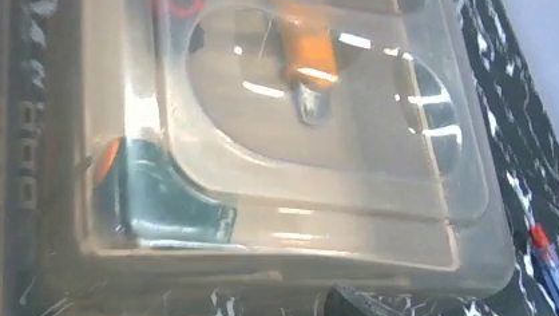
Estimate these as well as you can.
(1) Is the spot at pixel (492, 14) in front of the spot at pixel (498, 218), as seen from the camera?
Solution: No.
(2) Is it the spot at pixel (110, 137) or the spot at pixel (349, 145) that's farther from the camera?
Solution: The spot at pixel (349, 145).
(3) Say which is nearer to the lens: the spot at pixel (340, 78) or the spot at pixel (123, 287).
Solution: The spot at pixel (123, 287).
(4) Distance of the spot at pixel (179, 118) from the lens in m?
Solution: Approximately 0.195 m.
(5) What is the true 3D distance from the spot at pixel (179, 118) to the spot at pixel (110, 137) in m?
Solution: Approximately 0.025 m.
